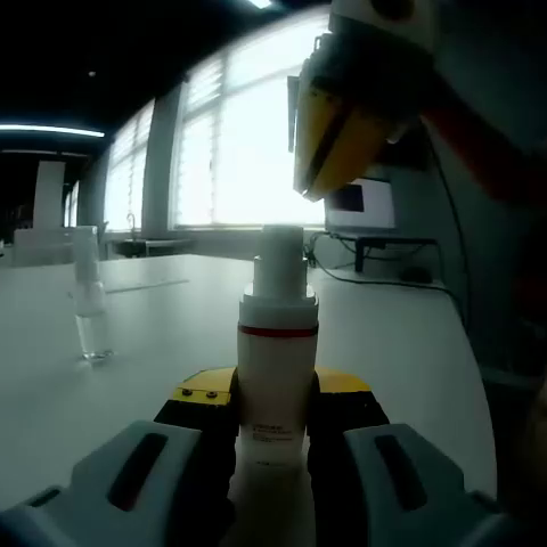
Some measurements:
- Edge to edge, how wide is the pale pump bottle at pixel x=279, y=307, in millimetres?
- 30 millimetres.
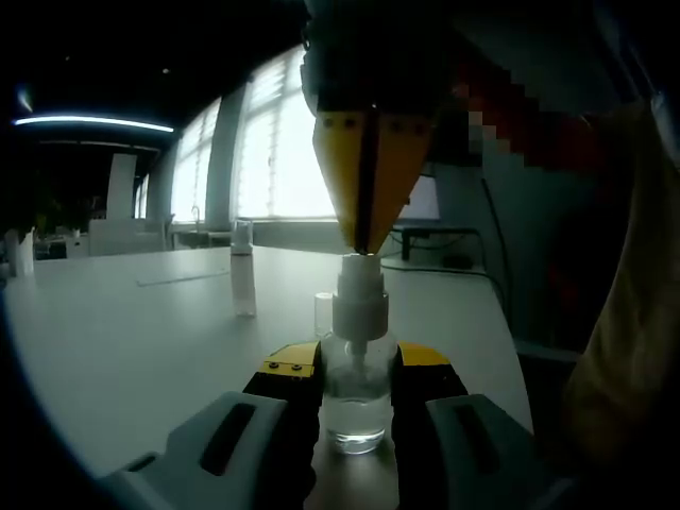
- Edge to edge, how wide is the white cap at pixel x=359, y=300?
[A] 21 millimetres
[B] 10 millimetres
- A
